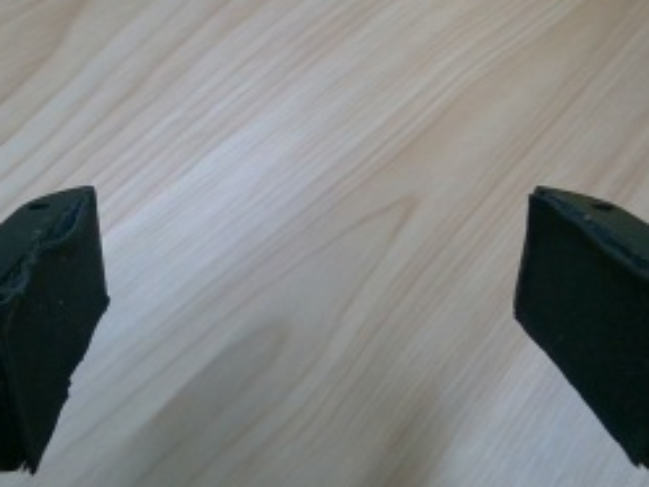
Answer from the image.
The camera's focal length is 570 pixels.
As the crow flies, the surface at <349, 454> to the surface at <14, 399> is 7.1 cm.
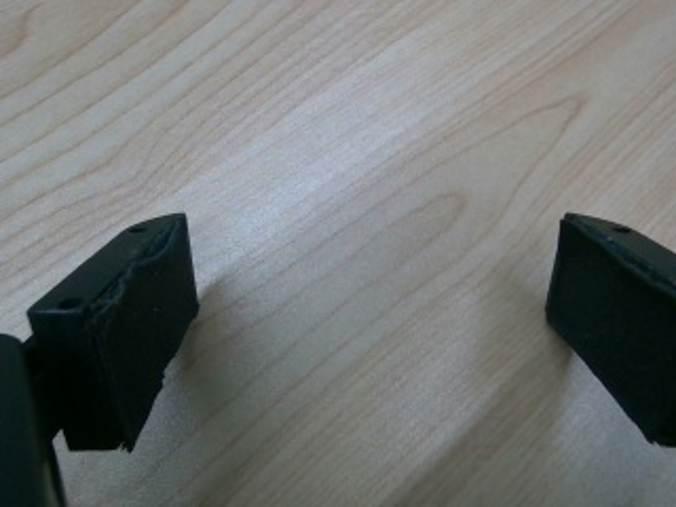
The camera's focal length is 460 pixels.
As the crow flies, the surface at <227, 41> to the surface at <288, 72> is 2.2 cm.
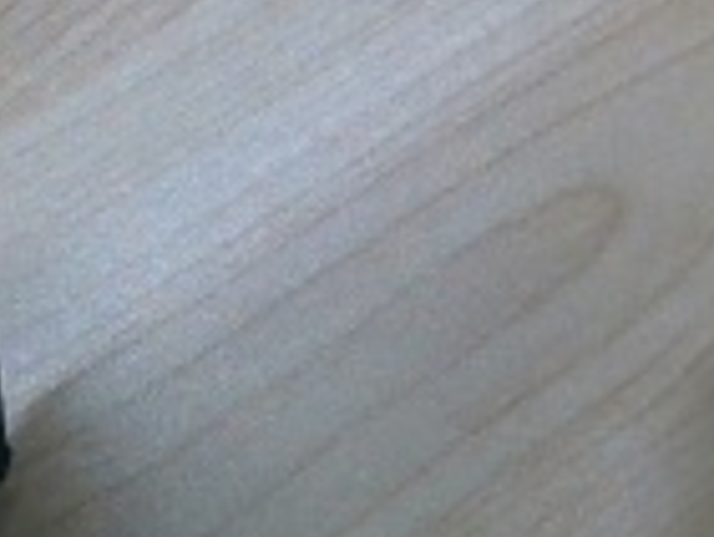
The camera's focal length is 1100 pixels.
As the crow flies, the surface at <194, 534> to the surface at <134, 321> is 2.2 cm.
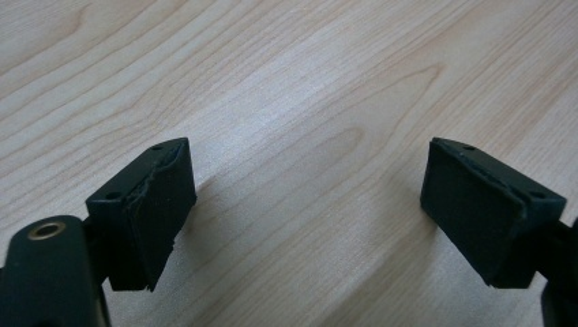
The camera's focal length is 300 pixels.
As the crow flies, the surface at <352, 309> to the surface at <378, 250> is 2.0 cm.
